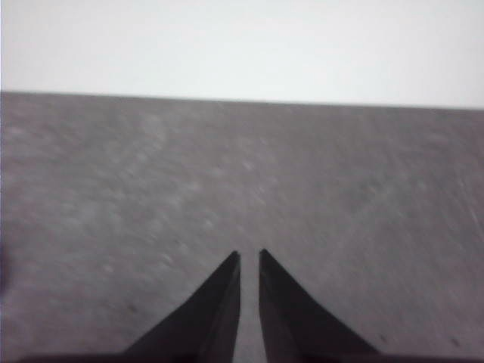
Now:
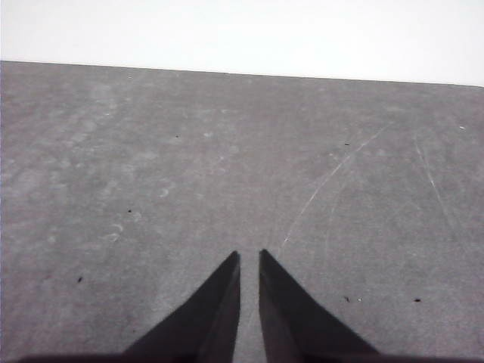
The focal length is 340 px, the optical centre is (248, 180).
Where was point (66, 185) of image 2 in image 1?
[121, 216]
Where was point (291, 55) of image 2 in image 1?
[330, 84]
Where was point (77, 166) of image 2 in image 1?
[130, 198]
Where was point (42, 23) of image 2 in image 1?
[101, 60]
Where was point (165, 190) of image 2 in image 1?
[209, 222]
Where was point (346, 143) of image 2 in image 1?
[385, 174]
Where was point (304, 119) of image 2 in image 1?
[342, 149]
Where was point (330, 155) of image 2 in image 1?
[369, 187]
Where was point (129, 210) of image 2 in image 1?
[177, 241]
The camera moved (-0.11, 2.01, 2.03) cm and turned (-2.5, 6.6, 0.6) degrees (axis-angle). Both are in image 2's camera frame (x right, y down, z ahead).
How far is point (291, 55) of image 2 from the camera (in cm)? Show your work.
In image 1: (330, 84)
Lens distortion: small
With the camera's turn undone = (330, 84) rotated by (2.5, -6.6, -0.6) degrees = (289, 69)
Disparity in y = 69 - 55 = 14 px
Pixels from centre = 69 - 180 = -111 px
Depth = (focal length · move down - pixels from centre · move ahead) / disparity = (340 · 2.01 - (-111) · 2.03) / 14 = (683.4 - (-225.33)) / 14 = 908.73 / 14 = 64.9 cm
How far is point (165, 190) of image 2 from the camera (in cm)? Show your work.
In image 1: (209, 222)
Lens distortion: small
With the camera's turn undone = (209, 222) rotated by (2.5, -6.6, -0.6) degrees = (169, 208)
Disparity in y = 208 - 190 = 18 px
Pixels from centre = 208 - 180 = 28 px
Depth = (focal length · move down - pixels from centre · move ahead) / disparity = (340 · 2.01 - 28 · 2.03) / 18 = (683.4 - 56.84) / 18 = 626.56 / 18 = 34.8 cm
